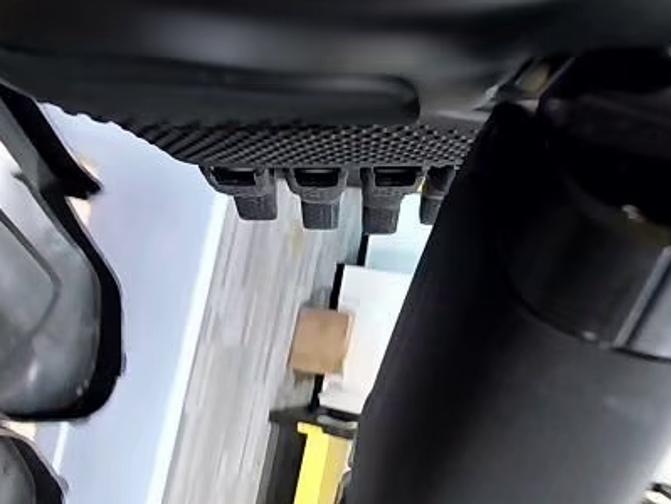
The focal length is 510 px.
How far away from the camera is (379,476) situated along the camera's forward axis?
3.06 inches

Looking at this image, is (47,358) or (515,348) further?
(47,358)

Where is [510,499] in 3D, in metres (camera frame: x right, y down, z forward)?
(0.023, 0.033, 0.066)

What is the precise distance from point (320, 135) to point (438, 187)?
6.7 centimetres

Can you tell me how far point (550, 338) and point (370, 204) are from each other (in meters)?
0.106

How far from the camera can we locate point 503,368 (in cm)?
6.0

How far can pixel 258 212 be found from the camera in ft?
0.566

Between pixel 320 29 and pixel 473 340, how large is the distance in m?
0.038

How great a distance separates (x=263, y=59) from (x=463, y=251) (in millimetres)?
31

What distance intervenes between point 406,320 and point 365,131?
0.031 meters

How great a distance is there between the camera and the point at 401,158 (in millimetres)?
105

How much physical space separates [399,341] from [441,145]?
0.132 feet

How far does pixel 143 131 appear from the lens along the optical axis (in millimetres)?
81

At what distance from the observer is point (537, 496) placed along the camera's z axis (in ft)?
0.212

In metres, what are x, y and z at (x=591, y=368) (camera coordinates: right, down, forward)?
(0.029, 0.013, 0.056)

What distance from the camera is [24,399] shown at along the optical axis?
31.3 cm

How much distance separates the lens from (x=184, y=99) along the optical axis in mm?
62

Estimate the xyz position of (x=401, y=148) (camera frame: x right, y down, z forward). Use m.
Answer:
(0.013, -0.019, 0.097)

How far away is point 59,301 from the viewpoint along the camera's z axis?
0.324 m

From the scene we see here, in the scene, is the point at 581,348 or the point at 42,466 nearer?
the point at 581,348
